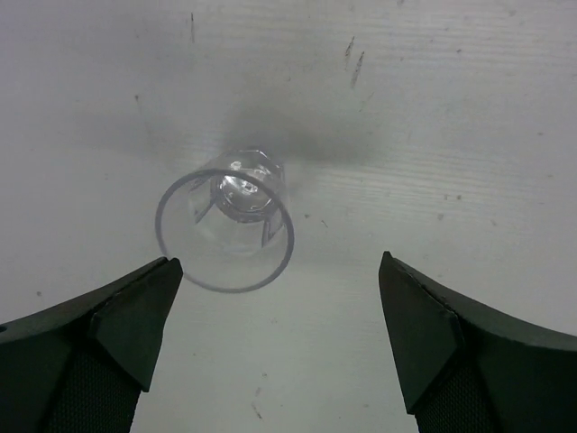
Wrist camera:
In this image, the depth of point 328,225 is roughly 23.5 cm.
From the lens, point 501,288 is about 24.6 cm away.
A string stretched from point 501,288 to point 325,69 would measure 19.2 cm.
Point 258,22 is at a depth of 18.5 cm.
